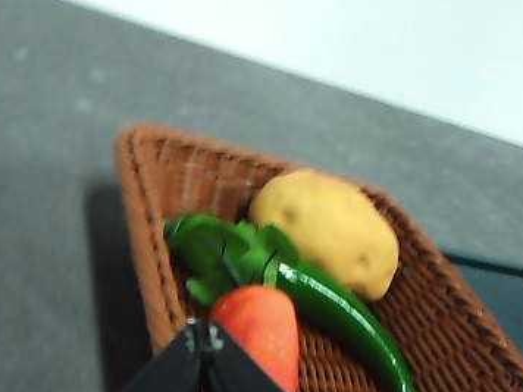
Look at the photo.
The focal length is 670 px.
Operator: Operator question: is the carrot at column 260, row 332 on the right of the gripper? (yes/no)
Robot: Yes.
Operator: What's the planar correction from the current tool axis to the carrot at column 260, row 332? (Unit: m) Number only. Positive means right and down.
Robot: [0.024, 0.074]
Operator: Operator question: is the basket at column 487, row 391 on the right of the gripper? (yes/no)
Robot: Yes.
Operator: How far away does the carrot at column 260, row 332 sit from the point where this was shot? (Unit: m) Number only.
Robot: 0.278
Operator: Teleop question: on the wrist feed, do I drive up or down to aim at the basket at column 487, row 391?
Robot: down
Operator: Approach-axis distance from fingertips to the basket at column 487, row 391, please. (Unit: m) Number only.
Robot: 0.157
